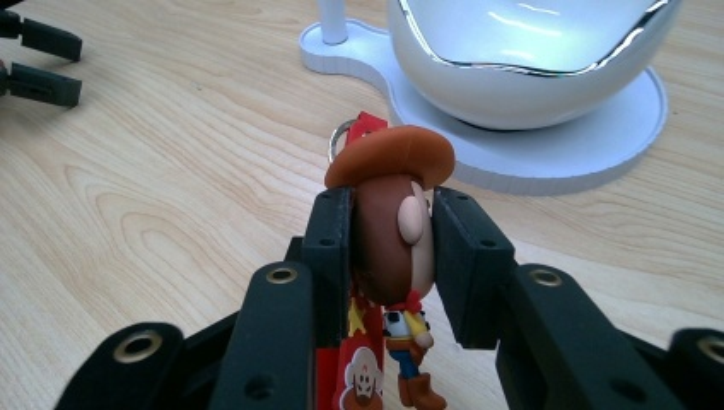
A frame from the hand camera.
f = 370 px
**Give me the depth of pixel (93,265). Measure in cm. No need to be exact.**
20 centimetres.

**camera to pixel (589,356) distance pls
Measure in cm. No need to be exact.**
5 centimetres.

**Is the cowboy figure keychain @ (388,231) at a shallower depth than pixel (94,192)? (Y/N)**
Y.

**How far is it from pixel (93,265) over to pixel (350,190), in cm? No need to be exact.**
18 centimetres.

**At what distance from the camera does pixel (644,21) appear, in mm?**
147 millimetres.

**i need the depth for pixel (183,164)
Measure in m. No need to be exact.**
0.24 metres.

